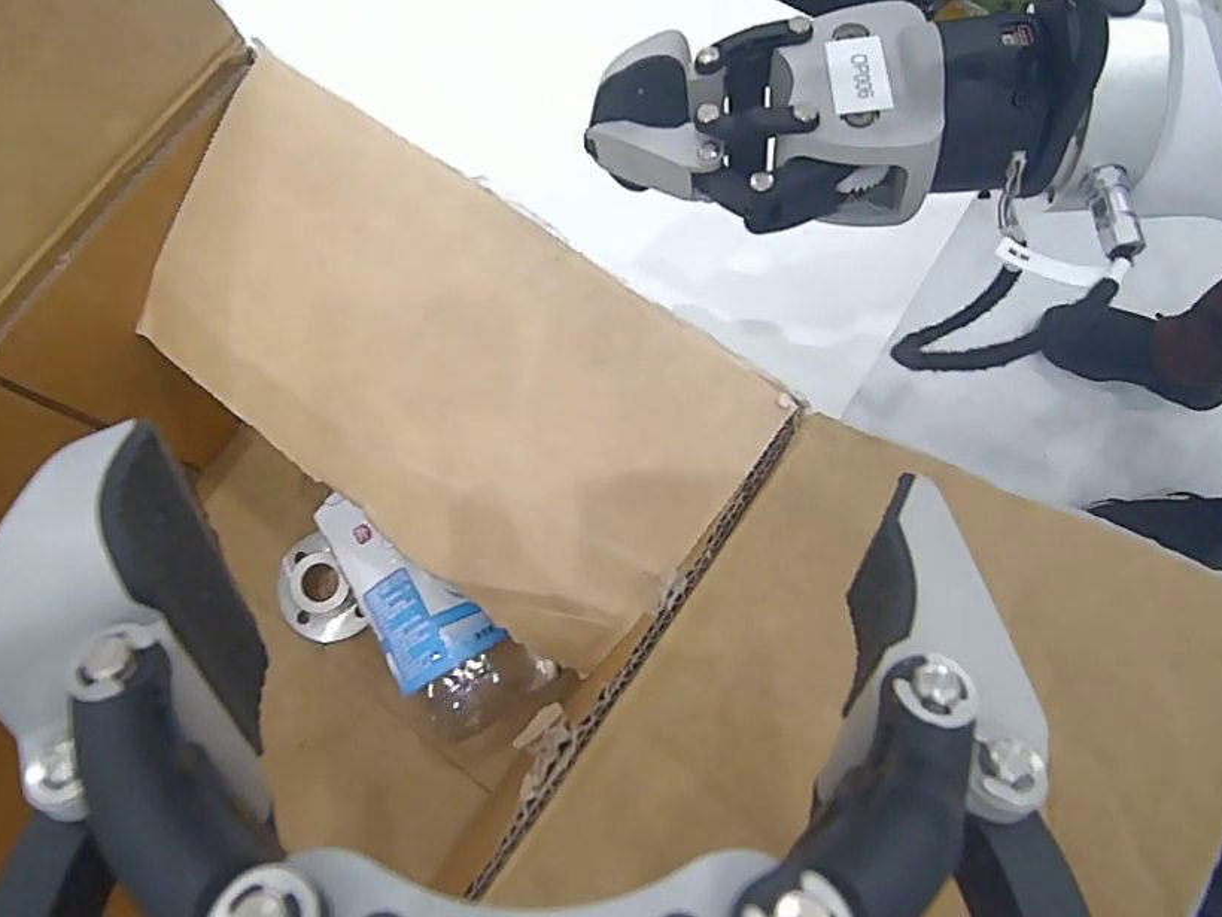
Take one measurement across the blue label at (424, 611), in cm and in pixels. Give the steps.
Physical size ~ 4.6 cm
Endpoints: (399, 569), (456, 666)
Size in the image = sqrt((456 - 399)**2 + (666 - 569)**2) = 113 px
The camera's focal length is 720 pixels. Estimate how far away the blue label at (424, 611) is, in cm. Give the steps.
Distance from the camera = focal length * physical size / size in the image = 720 * 4.6 / 113 = 29.3 cm
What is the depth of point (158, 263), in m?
0.291
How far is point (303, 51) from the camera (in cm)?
45.2
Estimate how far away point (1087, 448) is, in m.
0.975
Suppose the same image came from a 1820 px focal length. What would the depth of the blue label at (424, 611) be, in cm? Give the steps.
Distance from the camera = focal length * physical size / size in the image = 1820 * 4.6 / 113 = 74.1 cm
